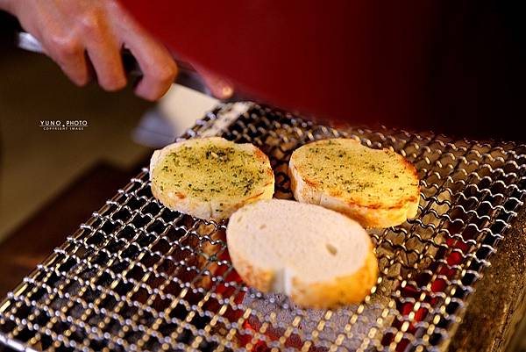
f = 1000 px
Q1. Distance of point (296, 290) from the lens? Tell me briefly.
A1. The distance from the camera to point (296, 290) is 53.5 cm.

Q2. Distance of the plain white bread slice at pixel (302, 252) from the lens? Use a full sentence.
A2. The distance from the camera to the plain white bread slice at pixel (302, 252) is 54.6 cm.

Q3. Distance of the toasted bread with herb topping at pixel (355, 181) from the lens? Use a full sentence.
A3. The distance from the camera to the toasted bread with herb topping at pixel (355, 181) is 61.1 cm.

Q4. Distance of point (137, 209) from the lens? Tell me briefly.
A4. The distance from the camera to point (137, 209) is 61.1 cm.

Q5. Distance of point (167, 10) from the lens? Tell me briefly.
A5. The distance from the camera to point (167, 10) is 38.9 cm.

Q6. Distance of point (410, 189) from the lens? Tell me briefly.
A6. The distance from the camera to point (410, 189) is 60.3 cm.

